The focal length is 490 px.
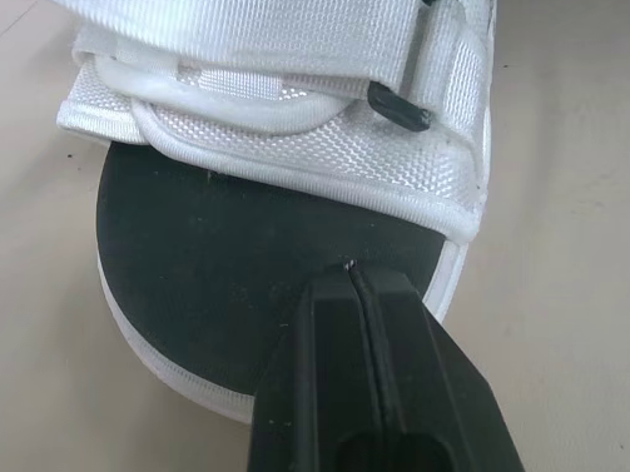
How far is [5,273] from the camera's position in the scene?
14.5 cm

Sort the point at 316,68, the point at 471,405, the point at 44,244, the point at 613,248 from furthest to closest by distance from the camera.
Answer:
1. the point at 44,244
2. the point at 613,248
3. the point at 316,68
4. the point at 471,405

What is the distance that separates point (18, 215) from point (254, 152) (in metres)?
0.108

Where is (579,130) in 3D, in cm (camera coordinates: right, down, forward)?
(7.8, -3.1, 14.6)

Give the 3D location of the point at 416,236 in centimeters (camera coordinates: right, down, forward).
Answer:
(2.0, 0.0, 9.9)

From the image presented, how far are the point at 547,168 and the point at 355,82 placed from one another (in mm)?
75

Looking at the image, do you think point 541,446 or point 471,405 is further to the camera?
point 541,446

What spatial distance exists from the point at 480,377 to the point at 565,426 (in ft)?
0.153

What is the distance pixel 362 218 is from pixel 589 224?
0.213ft

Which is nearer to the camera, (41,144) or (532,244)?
(532,244)

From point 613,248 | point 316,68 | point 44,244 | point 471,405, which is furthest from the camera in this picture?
point 44,244

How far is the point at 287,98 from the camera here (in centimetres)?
9.5

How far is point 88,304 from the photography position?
0.425ft

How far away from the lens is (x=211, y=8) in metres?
0.094

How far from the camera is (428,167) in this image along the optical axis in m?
0.095

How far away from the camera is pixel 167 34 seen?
9.2 cm

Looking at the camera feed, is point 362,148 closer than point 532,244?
Yes

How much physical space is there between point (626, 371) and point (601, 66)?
108mm

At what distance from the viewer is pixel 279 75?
0.309ft

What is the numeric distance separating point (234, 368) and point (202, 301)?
1.5 cm

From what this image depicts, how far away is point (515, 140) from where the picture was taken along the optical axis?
147 millimetres

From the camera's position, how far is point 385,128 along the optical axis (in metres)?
0.096

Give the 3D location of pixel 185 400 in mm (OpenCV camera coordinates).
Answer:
(-28, 36, 105)
